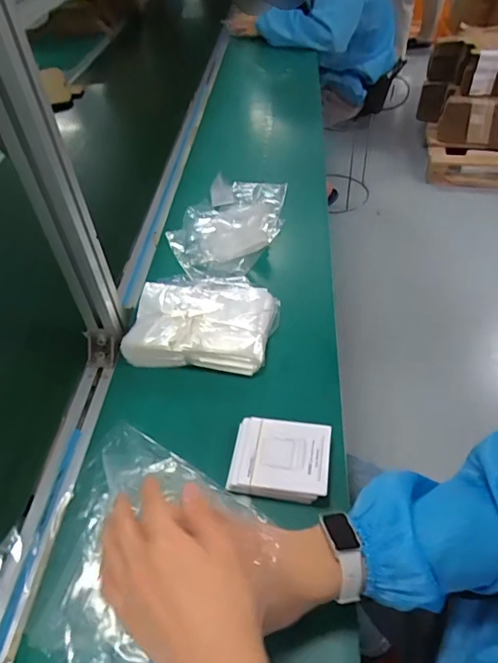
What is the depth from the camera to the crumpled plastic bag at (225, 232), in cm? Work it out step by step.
Edges: (270, 183), (188, 277)
Actual span across the view ~ 22.1 cm
Span in pixels = sqrt((270 - 188)**2 + (277 - 183)**2) = 125 px
Focal length ~ 470 px
Distance from the camera = focal length * actual span / span in pixels = 470 * 22.1 / 125 = 83.1 cm
